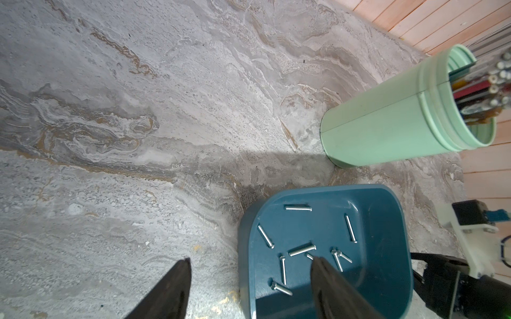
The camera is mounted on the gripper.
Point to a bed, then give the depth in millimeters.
This photo doesn't show any bed.
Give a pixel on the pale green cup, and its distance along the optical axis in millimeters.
[386, 124], 205 mm
